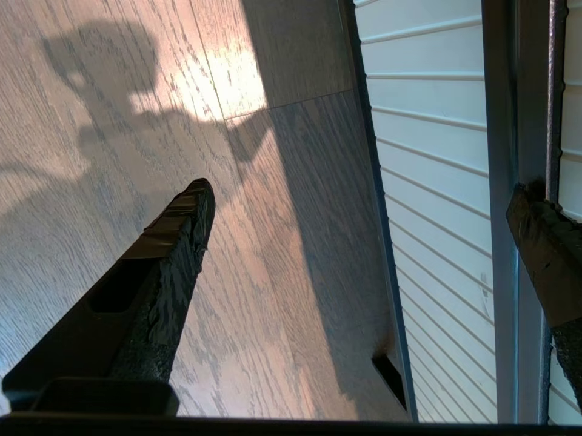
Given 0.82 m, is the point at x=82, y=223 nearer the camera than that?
yep

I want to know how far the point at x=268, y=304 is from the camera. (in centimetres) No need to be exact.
43 cm

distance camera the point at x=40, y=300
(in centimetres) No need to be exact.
37 cm

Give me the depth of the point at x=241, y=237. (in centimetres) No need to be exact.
39 cm

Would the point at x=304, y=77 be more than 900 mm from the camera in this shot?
nope

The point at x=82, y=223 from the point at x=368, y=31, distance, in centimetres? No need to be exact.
28 cm

